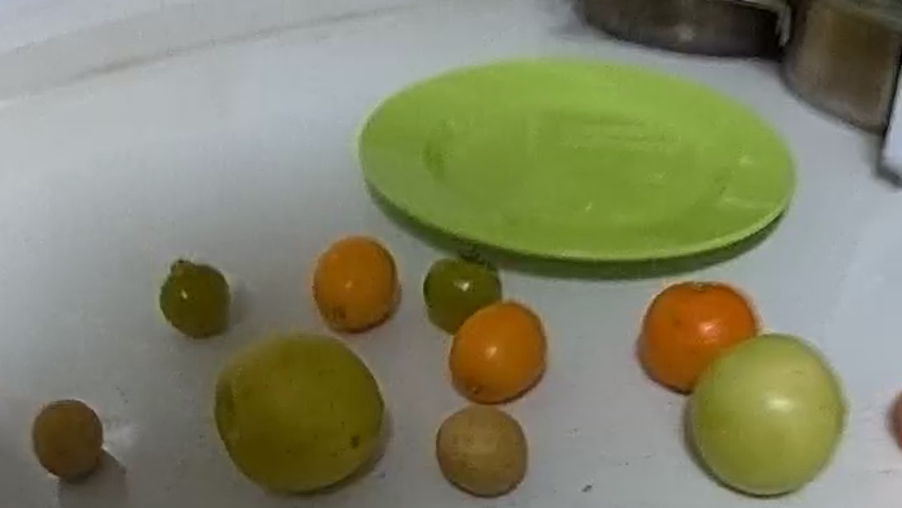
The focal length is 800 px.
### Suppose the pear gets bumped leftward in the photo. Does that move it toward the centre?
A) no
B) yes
A

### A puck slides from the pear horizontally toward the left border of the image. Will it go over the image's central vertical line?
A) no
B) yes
A

